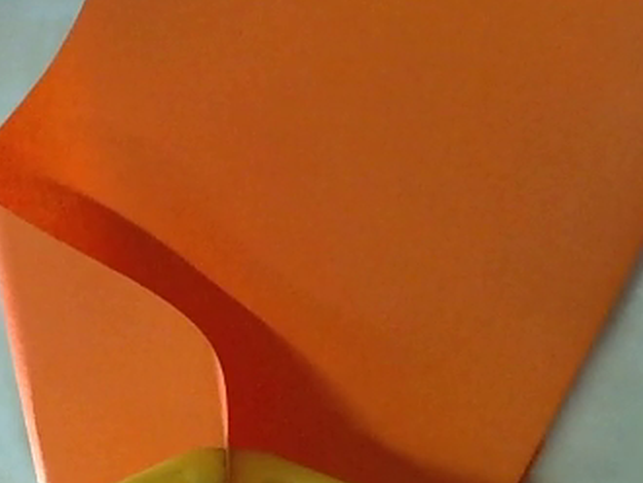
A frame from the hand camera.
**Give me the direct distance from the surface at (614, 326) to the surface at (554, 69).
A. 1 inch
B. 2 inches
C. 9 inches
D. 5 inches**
A

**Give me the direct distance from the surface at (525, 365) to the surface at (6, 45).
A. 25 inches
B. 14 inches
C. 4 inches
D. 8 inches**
C

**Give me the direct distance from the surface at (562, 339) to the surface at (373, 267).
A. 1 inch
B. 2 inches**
A

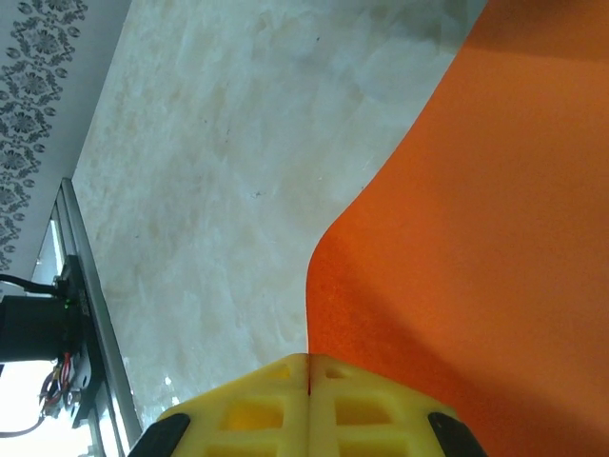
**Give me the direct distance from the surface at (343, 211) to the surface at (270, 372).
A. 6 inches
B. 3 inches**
B

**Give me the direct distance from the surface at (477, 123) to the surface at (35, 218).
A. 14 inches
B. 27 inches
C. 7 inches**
B

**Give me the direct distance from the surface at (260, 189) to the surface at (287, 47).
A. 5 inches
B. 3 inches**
B

